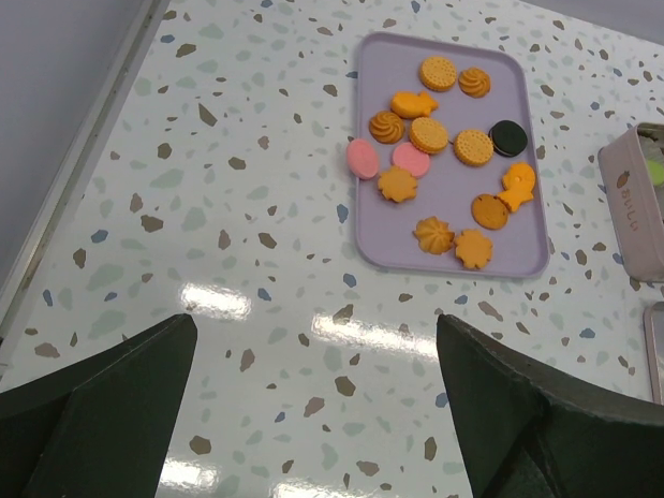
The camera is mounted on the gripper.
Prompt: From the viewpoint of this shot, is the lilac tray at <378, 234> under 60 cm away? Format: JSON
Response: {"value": true}

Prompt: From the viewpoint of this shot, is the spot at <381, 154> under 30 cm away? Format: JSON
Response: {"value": false}

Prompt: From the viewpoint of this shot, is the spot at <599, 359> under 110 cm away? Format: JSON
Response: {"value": true}

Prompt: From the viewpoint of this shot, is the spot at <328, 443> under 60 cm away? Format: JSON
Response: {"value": true}

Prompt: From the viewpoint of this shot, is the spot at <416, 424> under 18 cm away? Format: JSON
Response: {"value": false}

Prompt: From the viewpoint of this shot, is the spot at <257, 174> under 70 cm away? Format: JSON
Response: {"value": true}

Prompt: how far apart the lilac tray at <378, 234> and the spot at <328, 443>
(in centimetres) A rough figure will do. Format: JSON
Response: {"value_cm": 21}

